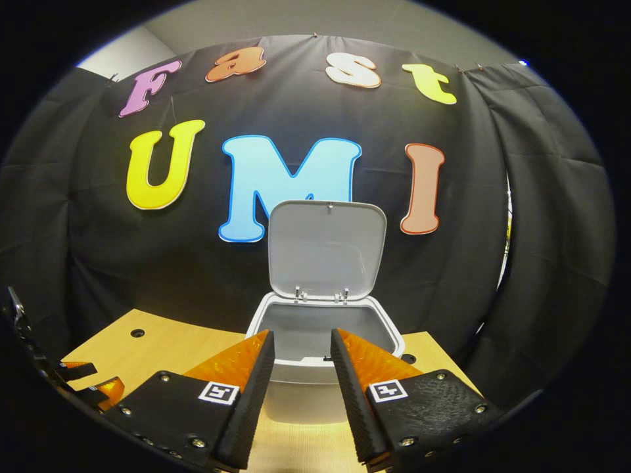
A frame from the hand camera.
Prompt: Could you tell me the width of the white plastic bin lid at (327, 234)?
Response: ~7.4 inches

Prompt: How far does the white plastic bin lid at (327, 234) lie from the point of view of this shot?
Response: ~12.9 inches

